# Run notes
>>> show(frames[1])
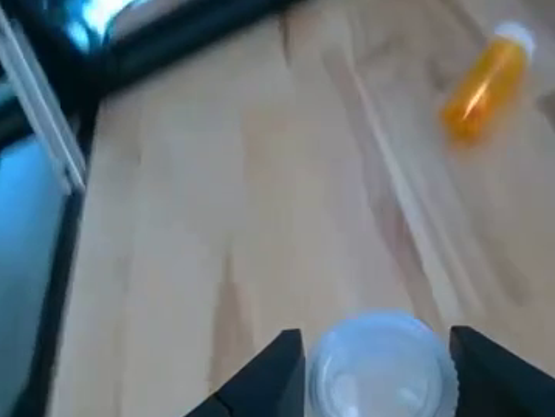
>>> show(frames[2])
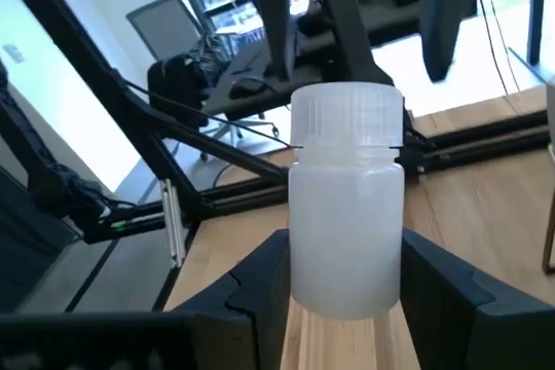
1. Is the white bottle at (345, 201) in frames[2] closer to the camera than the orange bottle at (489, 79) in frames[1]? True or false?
True.
